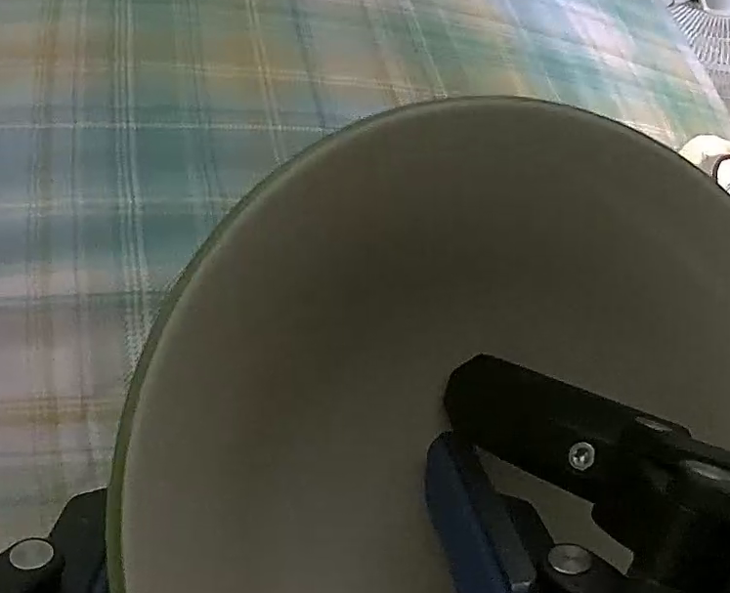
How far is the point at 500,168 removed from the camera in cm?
10.3

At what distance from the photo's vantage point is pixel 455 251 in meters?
0.111

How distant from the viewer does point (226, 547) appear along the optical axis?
0.080m

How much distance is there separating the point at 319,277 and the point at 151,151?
4.35 inches

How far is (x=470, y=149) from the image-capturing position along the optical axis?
0.098 metres

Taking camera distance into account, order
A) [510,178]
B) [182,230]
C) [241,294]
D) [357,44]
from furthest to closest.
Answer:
[357,44], [182,230], [510,178], [241,294]

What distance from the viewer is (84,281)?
15.3cm

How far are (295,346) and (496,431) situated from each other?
4.3 cm

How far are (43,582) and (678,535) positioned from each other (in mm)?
82

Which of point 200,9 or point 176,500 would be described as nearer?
point 176,500

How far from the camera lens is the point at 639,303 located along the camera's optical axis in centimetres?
11.4

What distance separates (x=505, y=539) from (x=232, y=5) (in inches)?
8.33

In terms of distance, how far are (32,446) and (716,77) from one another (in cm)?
79.4

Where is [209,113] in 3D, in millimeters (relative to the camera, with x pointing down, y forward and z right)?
(-61, 190, -51)

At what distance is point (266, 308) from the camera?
8.5 cm

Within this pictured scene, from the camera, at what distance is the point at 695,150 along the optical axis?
24.8cm

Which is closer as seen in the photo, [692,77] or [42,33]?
[42,33]

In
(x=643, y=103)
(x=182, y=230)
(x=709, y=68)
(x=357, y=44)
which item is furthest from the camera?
(x=709, y=68)

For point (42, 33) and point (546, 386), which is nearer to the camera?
point (546, 386)

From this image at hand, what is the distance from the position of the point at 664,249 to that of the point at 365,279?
0.059 metres

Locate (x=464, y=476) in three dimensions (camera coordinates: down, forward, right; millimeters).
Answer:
(32, 102, 18)

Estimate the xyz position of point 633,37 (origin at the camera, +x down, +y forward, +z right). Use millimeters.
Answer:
(-176, 360, 191)

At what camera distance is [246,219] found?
0.077 meters
